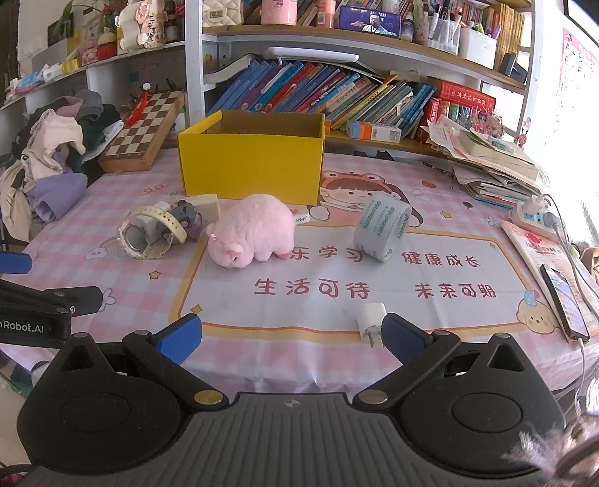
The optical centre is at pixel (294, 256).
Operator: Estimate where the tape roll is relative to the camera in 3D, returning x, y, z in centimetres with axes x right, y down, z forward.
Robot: (10.9, -2.6, 31.6)
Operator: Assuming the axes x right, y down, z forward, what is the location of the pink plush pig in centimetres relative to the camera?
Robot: (-4.2, -2.0, 30.5)
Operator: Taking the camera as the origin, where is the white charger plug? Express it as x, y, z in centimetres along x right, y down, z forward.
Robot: (8.0, 6.6, 26.0)
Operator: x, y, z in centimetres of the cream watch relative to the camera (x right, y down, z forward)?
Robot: (-19.2, -2.1, 35.8)
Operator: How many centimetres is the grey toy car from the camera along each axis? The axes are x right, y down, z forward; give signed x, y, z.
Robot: (-13.4, -4.1, 34.1)
